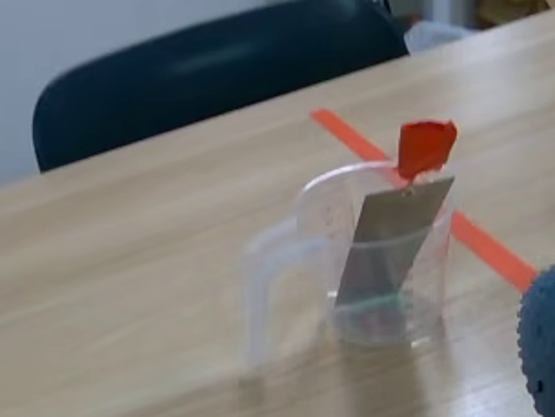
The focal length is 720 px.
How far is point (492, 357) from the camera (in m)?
0.407
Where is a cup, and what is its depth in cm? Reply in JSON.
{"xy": [392, 305], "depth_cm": 40.7}
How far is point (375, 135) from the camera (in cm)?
66.0
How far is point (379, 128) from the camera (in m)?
0.672
